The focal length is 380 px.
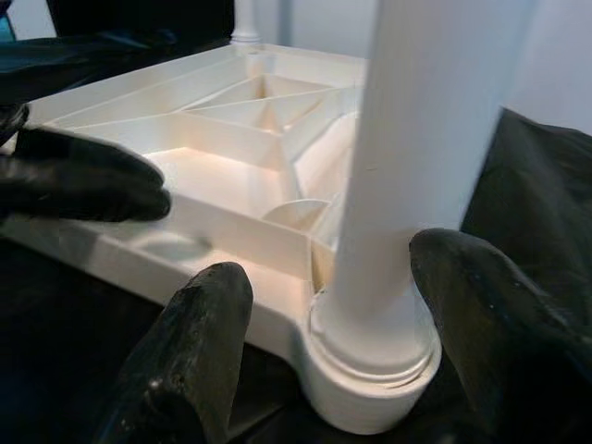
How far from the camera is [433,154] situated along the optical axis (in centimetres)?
9.3

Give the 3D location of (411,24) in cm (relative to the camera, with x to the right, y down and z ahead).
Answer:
(2.5, -4.2, 8.2)

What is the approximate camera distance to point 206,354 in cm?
6.5

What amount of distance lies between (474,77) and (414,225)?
39 millimetres

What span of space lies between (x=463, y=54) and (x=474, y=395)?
0.067m

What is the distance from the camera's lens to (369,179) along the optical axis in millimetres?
102

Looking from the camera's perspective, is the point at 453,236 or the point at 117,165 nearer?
the point at 453,236

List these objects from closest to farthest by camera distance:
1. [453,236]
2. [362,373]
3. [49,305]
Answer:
[453,236] → [362,373] → [49,305]

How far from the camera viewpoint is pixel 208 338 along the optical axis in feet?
0.221

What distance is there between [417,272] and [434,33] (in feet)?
0.177

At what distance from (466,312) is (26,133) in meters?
0.182

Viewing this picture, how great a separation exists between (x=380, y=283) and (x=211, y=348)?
6.2 cm

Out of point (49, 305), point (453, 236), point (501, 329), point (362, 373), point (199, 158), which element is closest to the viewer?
point (501, 329)

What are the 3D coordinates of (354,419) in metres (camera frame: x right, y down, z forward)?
(0.022, 0.075, 0.139)

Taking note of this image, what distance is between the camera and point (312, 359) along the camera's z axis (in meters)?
0.136

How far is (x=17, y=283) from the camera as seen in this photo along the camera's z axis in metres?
0.194

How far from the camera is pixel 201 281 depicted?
3.22 inches

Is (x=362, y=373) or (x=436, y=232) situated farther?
(x=362, y=373)

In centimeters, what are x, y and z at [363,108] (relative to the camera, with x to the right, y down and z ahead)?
(1.8, -2.9, 10.0)

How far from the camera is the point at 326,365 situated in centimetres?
13.3

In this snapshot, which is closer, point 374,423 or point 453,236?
point 453,236

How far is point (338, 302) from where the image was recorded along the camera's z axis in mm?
128
